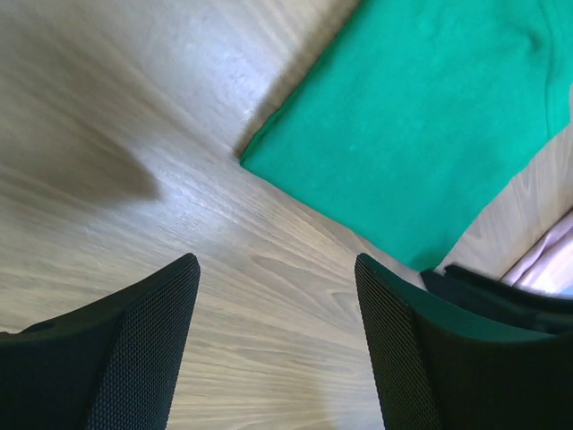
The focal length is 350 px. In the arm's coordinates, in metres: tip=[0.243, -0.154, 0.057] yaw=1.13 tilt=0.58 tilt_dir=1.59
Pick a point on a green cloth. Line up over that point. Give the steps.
Green cloth: pixel (434, 98)
Spot straight below the gripper: (229, 202)
Offset right in the picture ~ 0.129 m
Offset up in the picture ~ 0.036 m
Picture right, in the arm's axes = (cos(yaw), sin(yaw)) = (cos(1.13), sin(1.13)) = (0.427, 0.904)
Picture up, in the arm's axes = (-sin(yaw), cos(yaw)) = (-0.904, 0.427)
Move = offset right * picture right + offset up * picture up = 0.129 * (0.427, 0.904) + 0.036 * (-0.904, 0.427) = (0.023, 0.132) m
Goal = tip + move = (0.243, -0.154) + (0.023, 0.132) = (0.266, -0.022) m
Length of the move = sqrt(0.023**2 + 0.132**2) = 0.134 m
Lined up before moving (within 0.02 m)? 0.134 >= 0.02, so no
